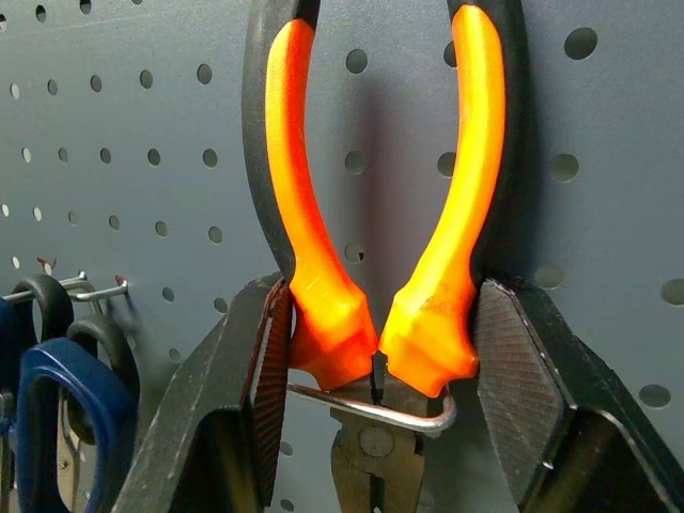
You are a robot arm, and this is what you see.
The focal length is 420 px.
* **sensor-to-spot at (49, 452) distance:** 164 millimeters
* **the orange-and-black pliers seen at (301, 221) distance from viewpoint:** 83 millimeters
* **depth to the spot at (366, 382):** 93 millimeters
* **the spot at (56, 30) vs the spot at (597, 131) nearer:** the spot at (597, 131)
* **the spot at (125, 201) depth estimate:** 158 millimeters
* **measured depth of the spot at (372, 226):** 120 millimeters
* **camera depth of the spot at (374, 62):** 109 millimeters
